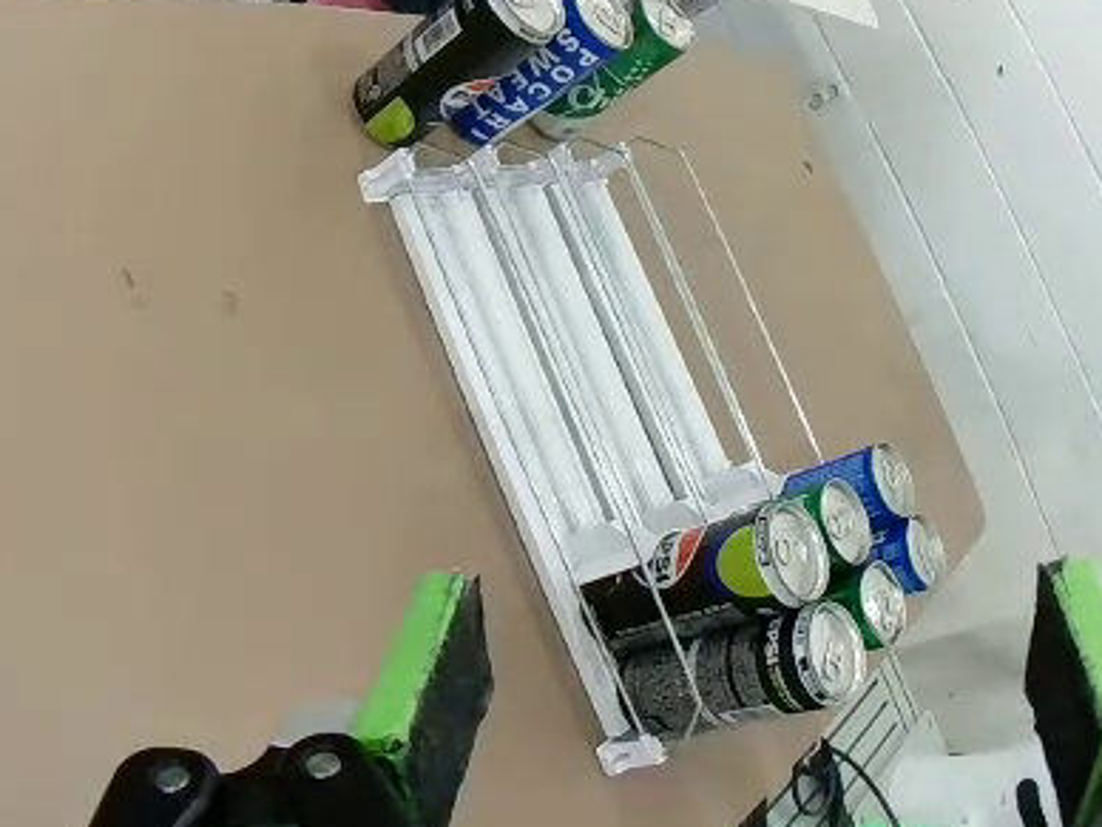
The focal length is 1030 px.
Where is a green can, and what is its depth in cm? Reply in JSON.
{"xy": [660, 26], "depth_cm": 67.7}
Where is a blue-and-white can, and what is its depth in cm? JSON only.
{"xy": [876, 470], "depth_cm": 62.3}
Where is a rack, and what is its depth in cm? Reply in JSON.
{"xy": [612, 456], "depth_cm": 65.3}
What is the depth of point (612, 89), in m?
0.72
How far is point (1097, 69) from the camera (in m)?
1.77
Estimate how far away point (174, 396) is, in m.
0.45
